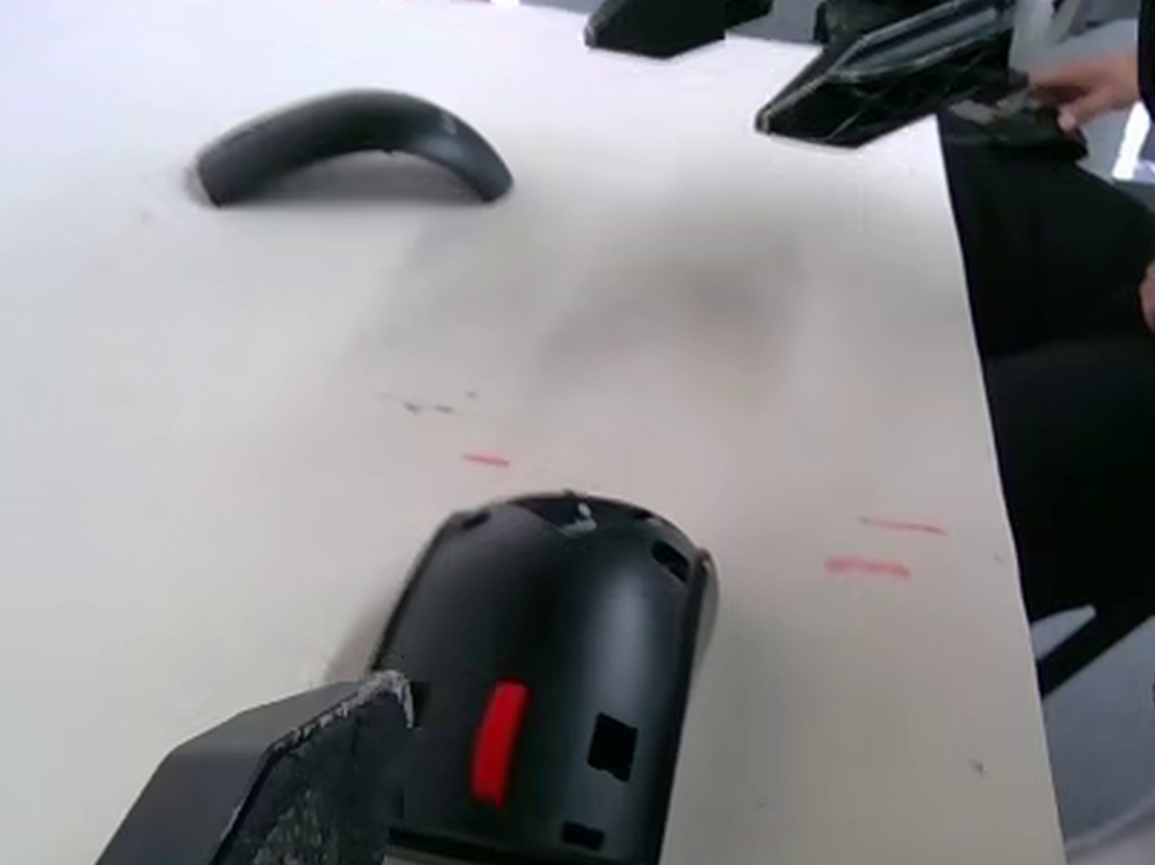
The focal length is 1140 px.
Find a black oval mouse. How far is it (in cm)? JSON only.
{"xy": [365, 118], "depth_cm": 39.9}
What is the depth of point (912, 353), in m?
0.351
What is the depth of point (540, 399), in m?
0.313
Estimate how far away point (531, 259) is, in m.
0.381
